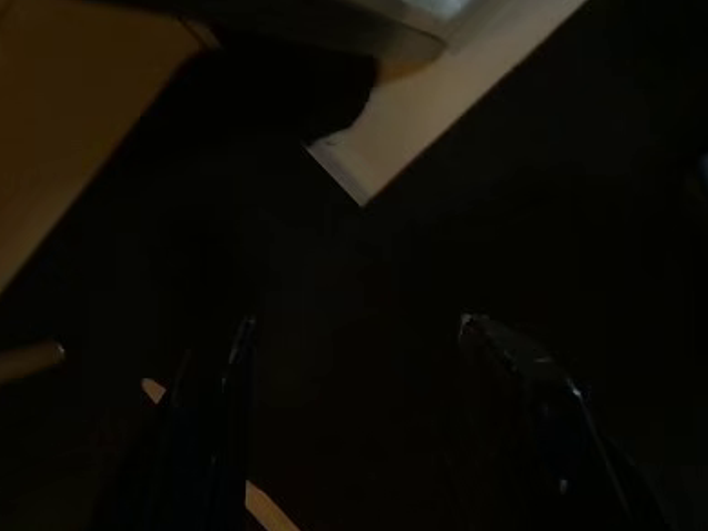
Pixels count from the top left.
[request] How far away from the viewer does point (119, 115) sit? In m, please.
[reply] 0.803 m
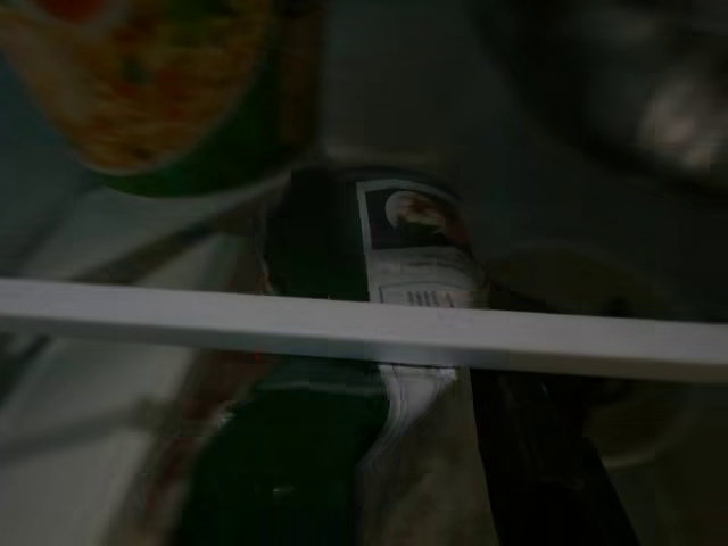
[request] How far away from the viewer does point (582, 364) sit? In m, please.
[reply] 0.069 m
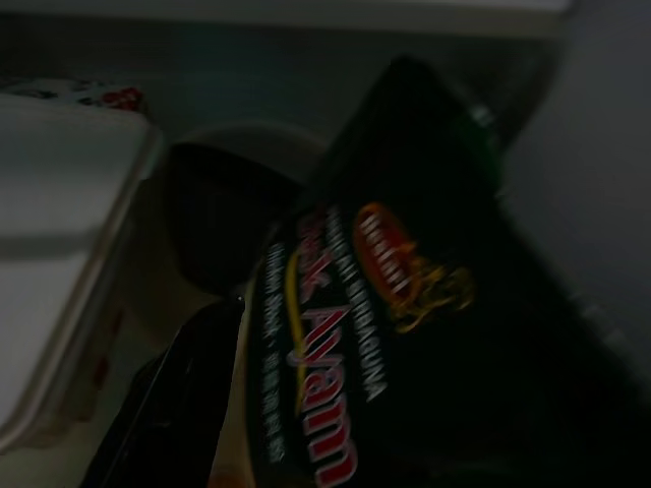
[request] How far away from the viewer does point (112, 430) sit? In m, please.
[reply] 0.069 m
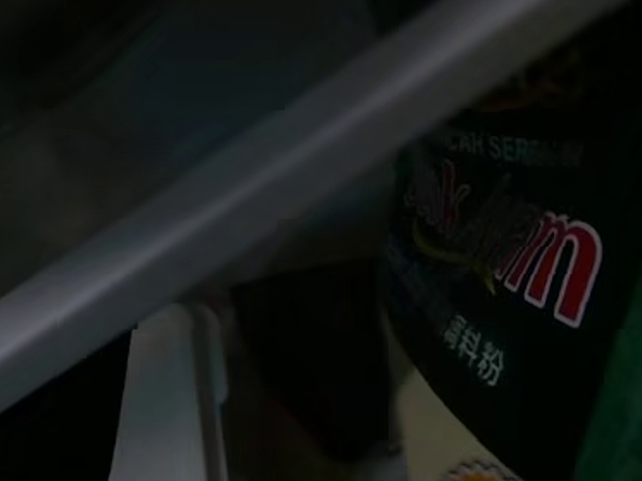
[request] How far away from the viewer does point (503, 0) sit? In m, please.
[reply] 0.065 m
